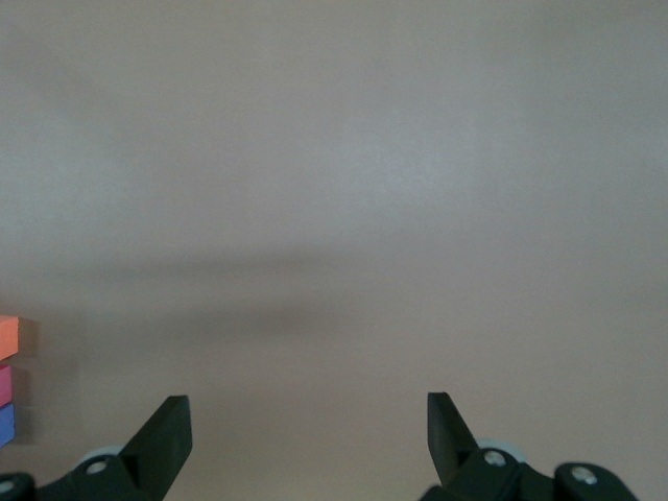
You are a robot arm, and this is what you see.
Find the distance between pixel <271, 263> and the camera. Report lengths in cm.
~61.9 centimeters
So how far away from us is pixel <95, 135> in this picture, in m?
~0.597 meters
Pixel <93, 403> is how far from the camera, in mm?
~647 millimeters
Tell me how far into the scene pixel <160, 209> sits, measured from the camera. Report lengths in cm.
~61.0 centimeters
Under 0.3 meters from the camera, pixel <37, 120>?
nope
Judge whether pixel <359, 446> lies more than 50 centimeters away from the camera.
yep
